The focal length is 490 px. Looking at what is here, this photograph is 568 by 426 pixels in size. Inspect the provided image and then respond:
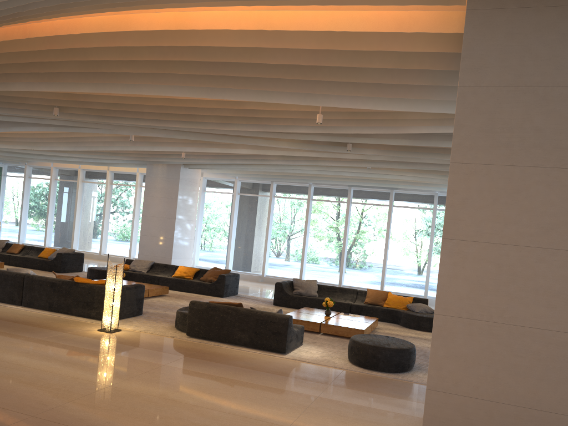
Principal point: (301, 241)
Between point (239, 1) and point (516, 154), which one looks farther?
point (239, 1)

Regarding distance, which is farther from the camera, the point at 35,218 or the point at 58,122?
the point at 35,218

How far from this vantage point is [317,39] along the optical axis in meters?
5.40

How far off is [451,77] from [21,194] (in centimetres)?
2020

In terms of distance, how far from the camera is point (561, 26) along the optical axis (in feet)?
12.5

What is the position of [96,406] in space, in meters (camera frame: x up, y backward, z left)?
(-1.54, -4.59, 1.91)

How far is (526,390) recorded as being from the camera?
3.83 m

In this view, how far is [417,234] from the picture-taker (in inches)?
618

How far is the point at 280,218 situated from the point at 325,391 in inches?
462

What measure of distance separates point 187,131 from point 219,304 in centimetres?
393

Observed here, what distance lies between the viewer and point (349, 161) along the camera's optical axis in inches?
449

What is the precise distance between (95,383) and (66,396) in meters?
0.46

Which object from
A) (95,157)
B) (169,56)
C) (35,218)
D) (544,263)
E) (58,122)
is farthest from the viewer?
(35,218)

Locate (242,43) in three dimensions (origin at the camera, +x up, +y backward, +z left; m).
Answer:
(2.24, -5.57, 0.66)

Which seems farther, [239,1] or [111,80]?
[111,80]

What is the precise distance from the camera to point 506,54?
12.9 feet

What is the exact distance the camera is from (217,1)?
479cm

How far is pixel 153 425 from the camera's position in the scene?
430 centimetres

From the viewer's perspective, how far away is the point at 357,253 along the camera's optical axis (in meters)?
16.3

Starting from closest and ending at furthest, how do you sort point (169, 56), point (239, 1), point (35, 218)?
point (239, 1) < point (169, 56) < point (35, 218)

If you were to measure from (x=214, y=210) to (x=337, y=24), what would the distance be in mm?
13362

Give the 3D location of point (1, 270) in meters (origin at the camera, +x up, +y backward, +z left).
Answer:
(-0.53, -8.95, 5.44)

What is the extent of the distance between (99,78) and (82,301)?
146 inches
